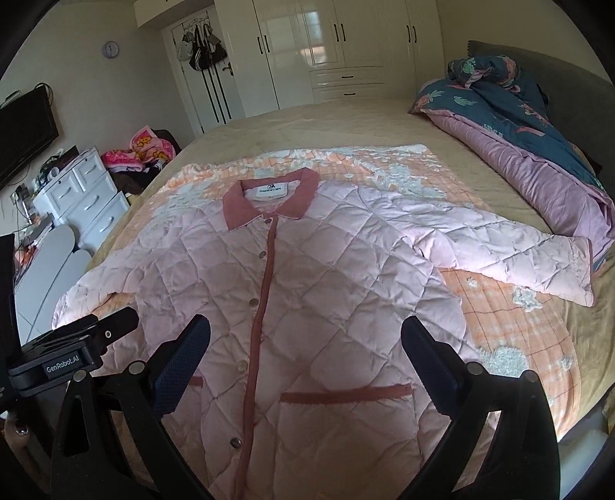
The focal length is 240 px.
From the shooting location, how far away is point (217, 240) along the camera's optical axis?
1.493 ft

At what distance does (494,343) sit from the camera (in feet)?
0.731

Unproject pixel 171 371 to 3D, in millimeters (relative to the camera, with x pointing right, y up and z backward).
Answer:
(-49, -44, -69)

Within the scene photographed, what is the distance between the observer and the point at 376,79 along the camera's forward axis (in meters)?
1.978

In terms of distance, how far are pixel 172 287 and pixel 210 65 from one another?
10.505 ft

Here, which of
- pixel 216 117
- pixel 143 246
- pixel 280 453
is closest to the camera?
pixel 280 453

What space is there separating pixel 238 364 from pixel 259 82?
2.708m

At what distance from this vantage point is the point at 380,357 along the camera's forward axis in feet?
0.782

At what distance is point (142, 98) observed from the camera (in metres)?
1.749

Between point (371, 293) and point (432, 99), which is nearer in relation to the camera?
point (371, 293)

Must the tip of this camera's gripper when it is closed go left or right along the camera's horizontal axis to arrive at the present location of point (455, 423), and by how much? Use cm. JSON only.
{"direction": "right", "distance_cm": 4.0}

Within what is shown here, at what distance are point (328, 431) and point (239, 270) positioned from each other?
0.933 ft

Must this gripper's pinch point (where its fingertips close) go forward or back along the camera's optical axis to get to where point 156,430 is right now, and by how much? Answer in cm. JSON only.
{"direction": "back", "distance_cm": 9.0}

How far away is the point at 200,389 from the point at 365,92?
9.185ft

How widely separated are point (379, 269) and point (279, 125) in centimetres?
111.5

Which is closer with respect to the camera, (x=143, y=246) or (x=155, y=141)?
(x=143, y=246)

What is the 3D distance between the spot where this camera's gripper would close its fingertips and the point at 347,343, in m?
0.157

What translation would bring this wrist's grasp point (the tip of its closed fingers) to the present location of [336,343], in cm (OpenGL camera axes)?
(3.5, -7.0, -13.5)

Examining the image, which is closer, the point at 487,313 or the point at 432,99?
the point at 487,313

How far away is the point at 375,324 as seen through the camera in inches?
10.64

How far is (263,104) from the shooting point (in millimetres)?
2241

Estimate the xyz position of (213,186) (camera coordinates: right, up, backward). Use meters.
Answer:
(-0.298, 0.214, -0.698)

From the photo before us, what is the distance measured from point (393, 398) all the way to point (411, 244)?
0.232 meters

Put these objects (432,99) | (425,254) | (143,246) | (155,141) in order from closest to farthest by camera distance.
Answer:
(425,254) < (143,246) < (432,99) < (155,141)

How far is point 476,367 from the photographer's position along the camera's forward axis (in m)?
0.061

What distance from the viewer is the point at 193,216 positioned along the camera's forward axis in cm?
53.0

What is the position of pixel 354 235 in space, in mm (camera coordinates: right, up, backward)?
(83, 29, -391)
